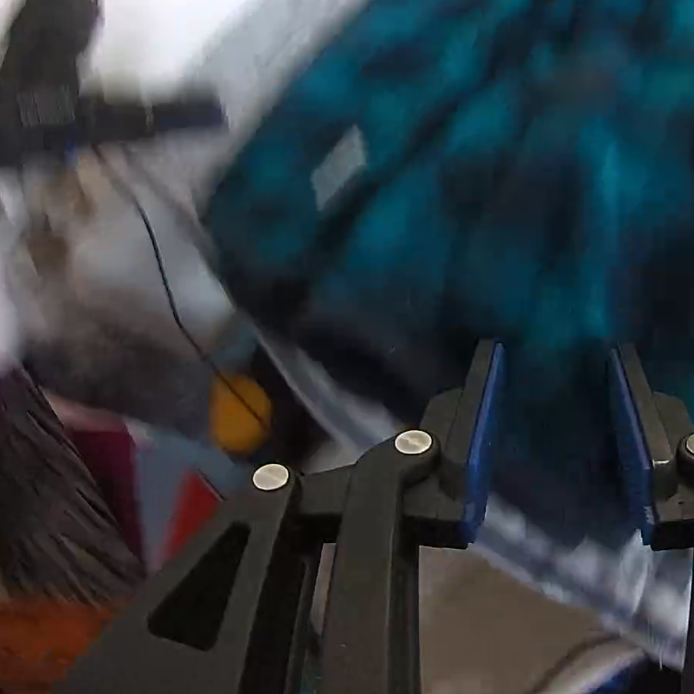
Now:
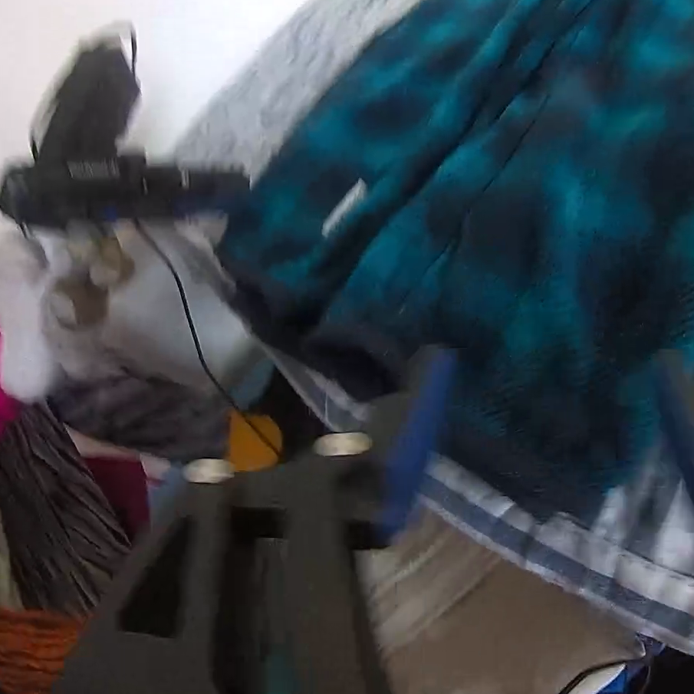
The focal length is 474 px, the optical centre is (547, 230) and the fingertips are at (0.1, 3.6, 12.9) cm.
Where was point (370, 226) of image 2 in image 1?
[370, 191]
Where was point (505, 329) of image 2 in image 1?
[528, 323]
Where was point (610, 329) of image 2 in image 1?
[648, 327]
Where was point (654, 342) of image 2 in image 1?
out of view
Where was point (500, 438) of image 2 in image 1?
[523, 445]
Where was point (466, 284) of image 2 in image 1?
[484, 267]
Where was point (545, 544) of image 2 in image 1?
[565, 567]
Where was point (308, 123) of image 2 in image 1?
[305, 69]
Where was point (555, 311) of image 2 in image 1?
[586, 304]
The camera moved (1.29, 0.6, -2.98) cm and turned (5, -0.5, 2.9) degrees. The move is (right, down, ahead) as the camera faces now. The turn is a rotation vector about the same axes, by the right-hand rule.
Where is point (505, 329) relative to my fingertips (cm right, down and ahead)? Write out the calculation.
In image 1: (528, 323)
Lens distortion: small
Without the rotation = (528, 323) rotated by (-5, 0.5, -2.9) degrees = (538, 368)
Parallax in y = 368 - 329 = 39 px
Pixels from centre = 368 - 230 = 138 px
Depth = (focal length * move down - pixels from centre * move ahead) / parallax = (474 * 0.6 - 138 * (-2.98)) / 39 = (284.4 - (-411.24)) / 39 = 695.64 / 39 = 17.8 cm
Right of the camera = (x - centre x) * depth / focal length = (505 - 547) * 17.8 / 474 = -1.6 cm
Down from the camera = (y - centre y) * depth / focal length = (329 - 230) * 17.8 / 474 = 3.7 cm
Offset = (right, down, depth) - fingertips = (-1.6, 3.7, 17.8) - (0.1, 3.6, 12.9) = (-1.7, 0.1, 4.9) cm
Between the fingers? no
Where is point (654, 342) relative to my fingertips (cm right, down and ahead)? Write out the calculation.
In image 1: out of view, so can't triangulate
Depth by eye ~ 15.9 cm
Right of the camera ~ 3.7 cm
Down from the camera ~ 3.9 cm
Offset = (right, down, depth) - fingertips = (3.7, 3.9, 15.9) - (0.1, 3.6, 12.9) = (3.6, 0.3, 3.0) cm
Between the fingers? no
